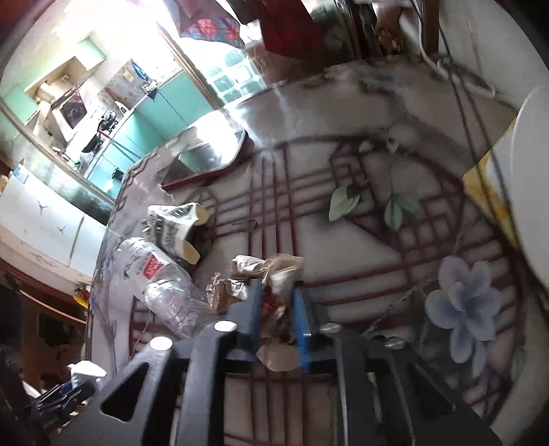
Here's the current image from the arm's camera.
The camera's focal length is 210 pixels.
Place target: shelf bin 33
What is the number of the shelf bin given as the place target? Bin 33.
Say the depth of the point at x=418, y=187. The depth is 6.1 inches.
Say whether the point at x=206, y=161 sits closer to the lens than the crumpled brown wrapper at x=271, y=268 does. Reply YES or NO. NO
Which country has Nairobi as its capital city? Nairobi is the capital city of Kenya.
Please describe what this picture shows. A dark gripper reaches over a table with a floral and lattice pattern, on which lie a clear plastic bottle, a crumpled brownish item and a few other small objects, with turquoise cabinets in the background.
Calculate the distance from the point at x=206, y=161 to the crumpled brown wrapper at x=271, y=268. That's roughly 9.2 inches.
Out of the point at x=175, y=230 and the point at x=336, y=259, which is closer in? Going with the point at x=336, y=259.
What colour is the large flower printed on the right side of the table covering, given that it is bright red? It is pale blue, not red.
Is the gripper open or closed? It appears to be open.
